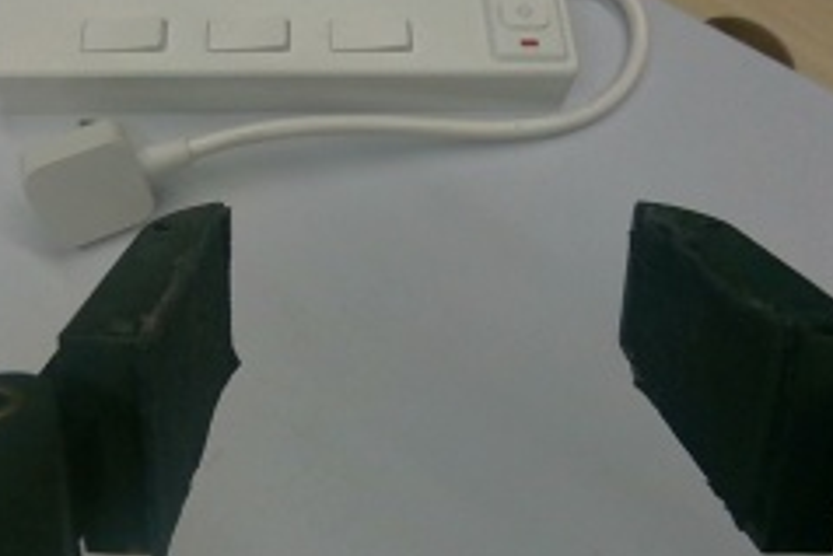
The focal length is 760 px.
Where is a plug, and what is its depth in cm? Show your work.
Pixel: (85, 180)
Edges: (32, 208), (138, 162)
Apparent size = √((138 - 32)² + (208 - 162)²) = 116 px
Real size ≈ 3.6 cm
Depth = focal length · real size / apparent size = 760 · 3.6 / 116 = 23.6 cm
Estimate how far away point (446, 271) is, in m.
0.266
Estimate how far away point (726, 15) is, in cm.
35.5
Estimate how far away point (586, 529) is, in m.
0.233
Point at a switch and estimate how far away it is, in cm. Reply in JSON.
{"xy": [131, 33], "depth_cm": 27.0}
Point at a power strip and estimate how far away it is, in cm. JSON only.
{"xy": [187, 1], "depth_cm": 27.9}
